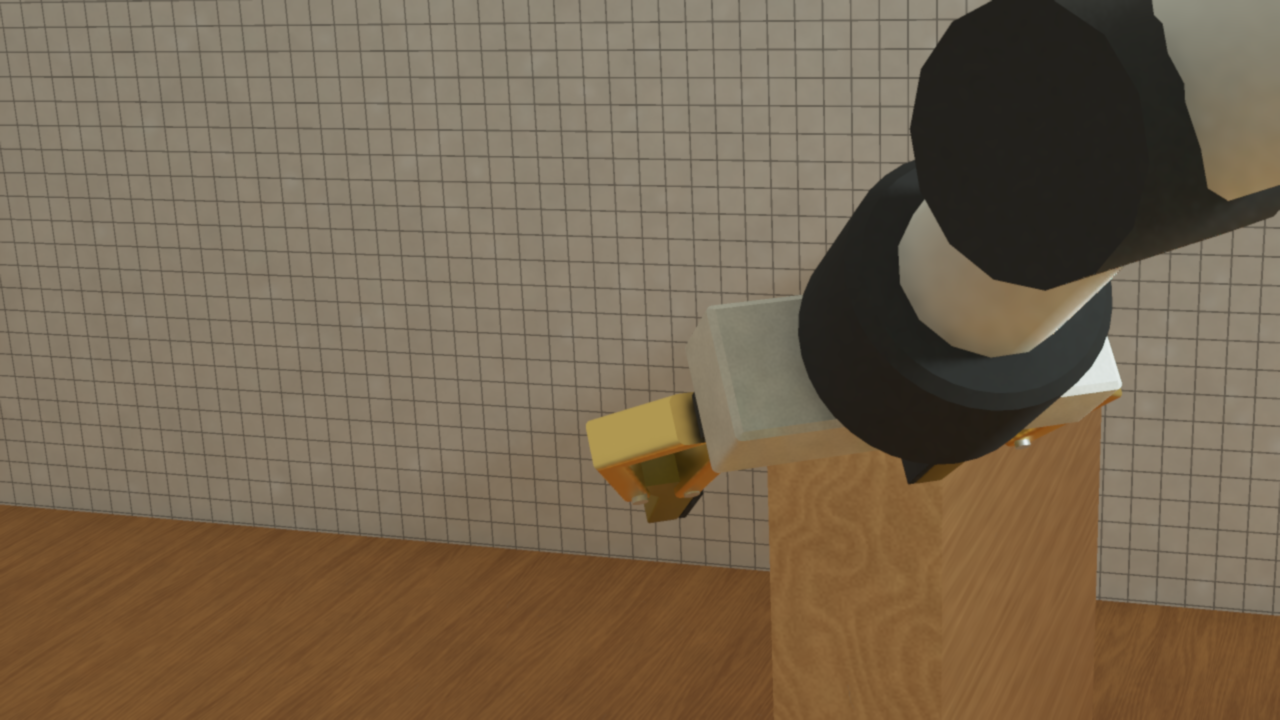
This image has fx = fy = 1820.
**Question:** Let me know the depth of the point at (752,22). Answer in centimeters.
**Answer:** 231.6 centimetres

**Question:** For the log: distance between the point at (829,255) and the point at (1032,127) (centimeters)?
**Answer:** 10.4 centimetres

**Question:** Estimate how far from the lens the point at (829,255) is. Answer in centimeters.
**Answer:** 42.4 centimetres

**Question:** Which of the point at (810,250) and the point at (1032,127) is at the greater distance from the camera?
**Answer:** The point at (810,250)

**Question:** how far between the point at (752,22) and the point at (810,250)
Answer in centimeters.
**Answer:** 30.4 centimetres

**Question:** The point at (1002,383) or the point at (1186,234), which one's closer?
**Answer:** The point at (1186,234)

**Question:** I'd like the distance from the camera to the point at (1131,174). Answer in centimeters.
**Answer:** 31.1 centimetres

